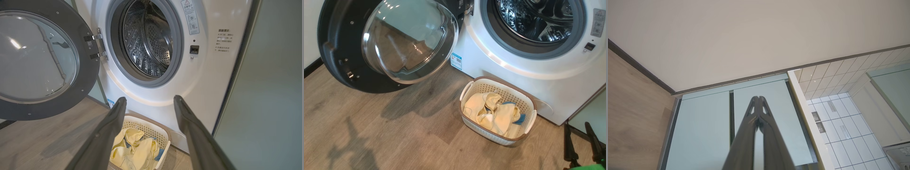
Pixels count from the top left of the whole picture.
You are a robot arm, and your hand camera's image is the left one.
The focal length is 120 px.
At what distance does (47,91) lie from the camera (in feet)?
1.39

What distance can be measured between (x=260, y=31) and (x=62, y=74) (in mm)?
589

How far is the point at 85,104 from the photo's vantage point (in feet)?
3.09

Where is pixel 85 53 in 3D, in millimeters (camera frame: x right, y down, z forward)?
(-254, -122, 451)

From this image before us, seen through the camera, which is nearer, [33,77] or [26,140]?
[33,77]

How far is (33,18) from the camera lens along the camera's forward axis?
1.071 ft

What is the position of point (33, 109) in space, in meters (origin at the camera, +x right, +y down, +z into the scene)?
(-0.432, 0.093, 0.410)

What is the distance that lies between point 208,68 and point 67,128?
874 millimetres

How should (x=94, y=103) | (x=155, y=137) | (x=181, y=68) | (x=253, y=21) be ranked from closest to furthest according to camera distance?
(x=253, y=21)
(x=181, y=68)
(x=155, y=137)
(x=94, y=103)

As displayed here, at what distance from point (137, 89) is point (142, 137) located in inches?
9.74

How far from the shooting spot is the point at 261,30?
0.644 ft

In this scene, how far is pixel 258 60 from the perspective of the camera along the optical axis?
219mm

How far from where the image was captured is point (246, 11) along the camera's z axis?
0.641 feet

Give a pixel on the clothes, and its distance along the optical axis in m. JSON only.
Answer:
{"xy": [136, 150], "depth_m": 0.473}

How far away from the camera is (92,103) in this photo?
37.54 inches

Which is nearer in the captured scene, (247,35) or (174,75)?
(247,35)

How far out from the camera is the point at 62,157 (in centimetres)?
55.9

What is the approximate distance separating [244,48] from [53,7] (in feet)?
1.75
